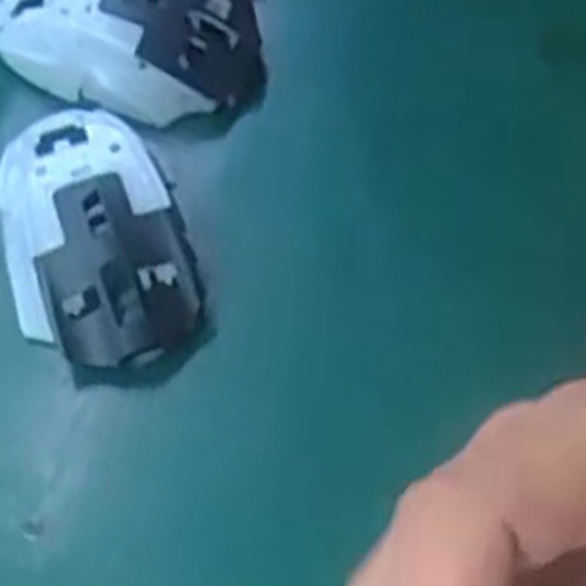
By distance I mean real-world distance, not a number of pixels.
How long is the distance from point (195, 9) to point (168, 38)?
2.0 centimetres

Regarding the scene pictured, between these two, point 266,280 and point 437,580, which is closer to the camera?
point 437,580

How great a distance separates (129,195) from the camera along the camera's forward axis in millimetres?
424

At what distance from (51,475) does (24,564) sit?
32 millimetres

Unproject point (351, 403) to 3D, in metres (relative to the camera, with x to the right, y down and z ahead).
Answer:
(0.022, 0.041, 0.429)

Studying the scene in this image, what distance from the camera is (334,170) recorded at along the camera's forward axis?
46.3 cm

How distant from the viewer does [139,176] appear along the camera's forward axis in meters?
0.426

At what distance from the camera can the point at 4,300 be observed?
432 mm

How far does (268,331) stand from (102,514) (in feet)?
0.298

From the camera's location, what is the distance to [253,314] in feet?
1.441

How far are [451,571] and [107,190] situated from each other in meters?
0.271

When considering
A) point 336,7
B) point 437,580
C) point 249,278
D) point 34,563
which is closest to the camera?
point 437,580

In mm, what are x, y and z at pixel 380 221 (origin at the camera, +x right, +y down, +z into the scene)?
(35, -29, 454)

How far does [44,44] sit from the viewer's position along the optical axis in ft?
1.540

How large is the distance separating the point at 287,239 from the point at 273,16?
0.116 m

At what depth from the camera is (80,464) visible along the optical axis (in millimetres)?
406

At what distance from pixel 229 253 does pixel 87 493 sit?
0.105 meters

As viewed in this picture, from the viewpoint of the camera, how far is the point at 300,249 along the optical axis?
44.9 cm

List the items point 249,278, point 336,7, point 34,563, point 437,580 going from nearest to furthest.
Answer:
point 437,580 → point 34,563 → point 249,278 → point 336,7

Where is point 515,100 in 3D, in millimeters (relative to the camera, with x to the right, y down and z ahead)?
(95, -81, 476)

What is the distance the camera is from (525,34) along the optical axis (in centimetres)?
49.4

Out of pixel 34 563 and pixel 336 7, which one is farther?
pixel 336 7

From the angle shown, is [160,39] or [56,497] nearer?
[56,497]
